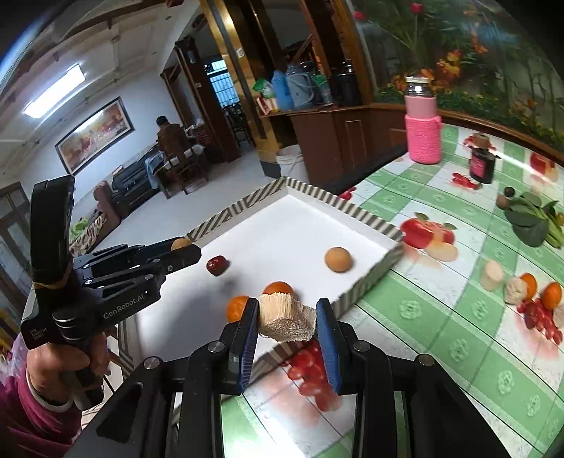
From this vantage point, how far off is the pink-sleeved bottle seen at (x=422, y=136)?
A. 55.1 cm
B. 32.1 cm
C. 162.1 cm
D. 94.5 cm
B
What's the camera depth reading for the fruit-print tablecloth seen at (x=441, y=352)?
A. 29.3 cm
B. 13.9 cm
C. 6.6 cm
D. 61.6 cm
B
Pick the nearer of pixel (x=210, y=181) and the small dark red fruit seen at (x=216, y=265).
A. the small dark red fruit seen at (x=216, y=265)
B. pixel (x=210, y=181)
A
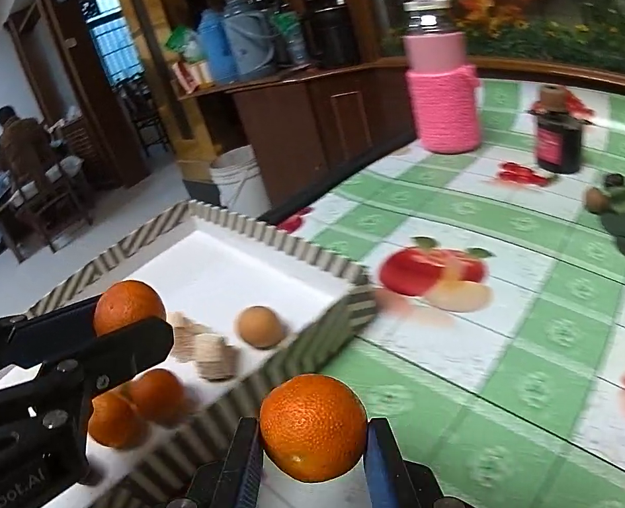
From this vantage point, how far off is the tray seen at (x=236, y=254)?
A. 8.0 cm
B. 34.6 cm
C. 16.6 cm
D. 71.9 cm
B
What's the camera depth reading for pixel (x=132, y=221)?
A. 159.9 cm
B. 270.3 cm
B
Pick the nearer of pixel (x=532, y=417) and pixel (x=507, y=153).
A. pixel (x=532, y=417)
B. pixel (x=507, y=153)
A
